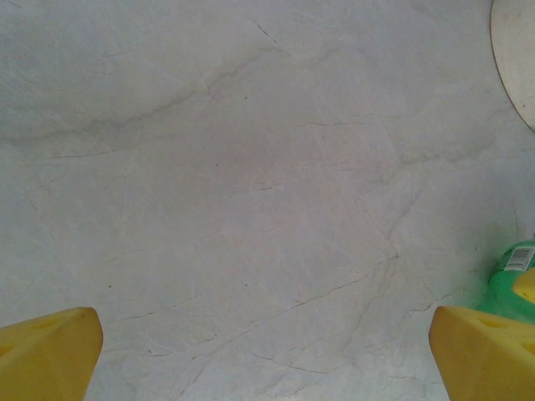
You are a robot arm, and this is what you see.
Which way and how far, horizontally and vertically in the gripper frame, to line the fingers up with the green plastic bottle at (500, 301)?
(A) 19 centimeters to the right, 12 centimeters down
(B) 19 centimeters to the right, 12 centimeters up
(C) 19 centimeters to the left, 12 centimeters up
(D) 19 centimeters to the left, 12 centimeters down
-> (A)
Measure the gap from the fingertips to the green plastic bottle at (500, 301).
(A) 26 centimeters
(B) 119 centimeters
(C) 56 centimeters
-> (A)
